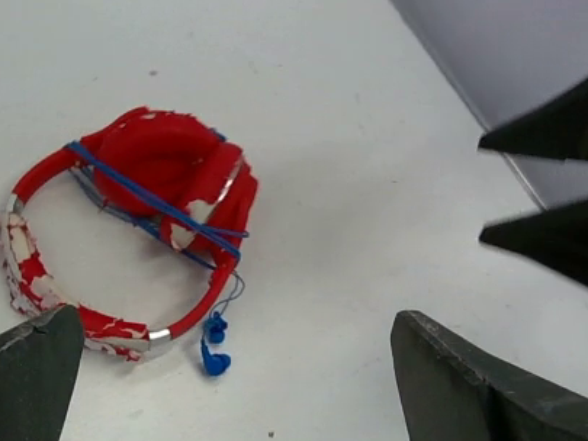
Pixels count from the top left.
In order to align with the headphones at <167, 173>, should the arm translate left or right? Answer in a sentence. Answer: Compared with the jaws, the headphones at <167, 173> is off to the left.
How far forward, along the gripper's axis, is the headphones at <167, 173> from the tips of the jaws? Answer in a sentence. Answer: Moving straight along its axis, the tool tip reaches the level of the headphones at <167, 173> after 236 millimeters.
